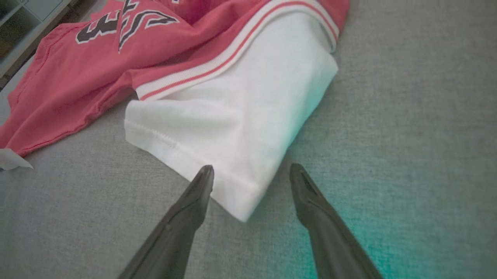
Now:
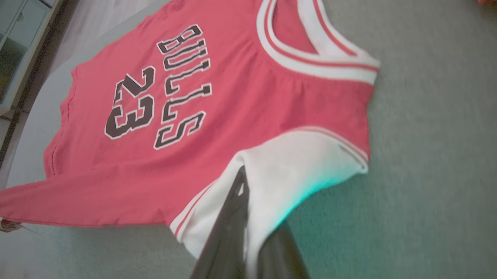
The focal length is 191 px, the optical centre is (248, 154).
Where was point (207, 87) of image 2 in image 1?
hidden
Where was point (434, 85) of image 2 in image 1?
out of view
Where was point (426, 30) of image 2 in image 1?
out of view
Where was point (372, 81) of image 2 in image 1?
out of view
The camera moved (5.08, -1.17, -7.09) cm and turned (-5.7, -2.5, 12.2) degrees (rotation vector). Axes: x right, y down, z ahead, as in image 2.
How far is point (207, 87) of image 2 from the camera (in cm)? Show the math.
In image 1: hidden, so can't triangulate
Depth by eye ≈ 19.7 cm
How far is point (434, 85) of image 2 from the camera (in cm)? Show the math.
In image 1: out of view, so can't triangulate
Depth by eye ≈ 12.4 cm
